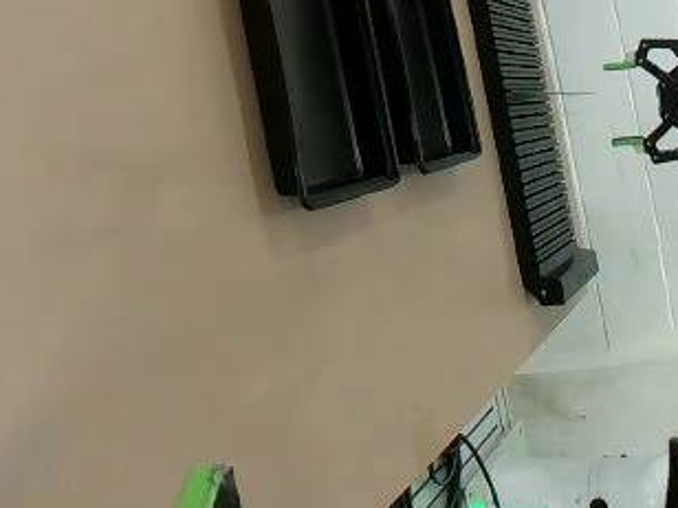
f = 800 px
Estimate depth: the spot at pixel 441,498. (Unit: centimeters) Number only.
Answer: 95.4
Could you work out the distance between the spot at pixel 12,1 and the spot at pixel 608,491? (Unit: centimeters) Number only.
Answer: 92.2
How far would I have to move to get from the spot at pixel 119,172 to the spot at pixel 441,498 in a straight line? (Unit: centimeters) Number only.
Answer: 68.5
